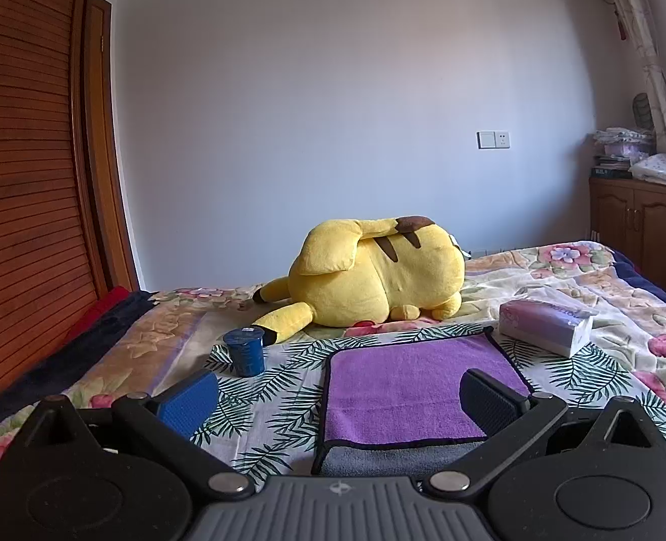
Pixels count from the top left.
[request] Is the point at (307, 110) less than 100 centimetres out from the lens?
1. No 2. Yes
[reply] 1
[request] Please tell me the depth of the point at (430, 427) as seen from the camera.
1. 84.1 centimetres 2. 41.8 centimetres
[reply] 2
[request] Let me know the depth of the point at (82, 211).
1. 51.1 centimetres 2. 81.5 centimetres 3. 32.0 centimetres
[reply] 2
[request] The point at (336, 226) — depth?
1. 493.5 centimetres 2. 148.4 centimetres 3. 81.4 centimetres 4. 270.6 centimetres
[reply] 3
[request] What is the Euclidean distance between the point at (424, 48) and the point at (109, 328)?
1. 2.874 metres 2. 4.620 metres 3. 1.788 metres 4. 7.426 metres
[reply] 3
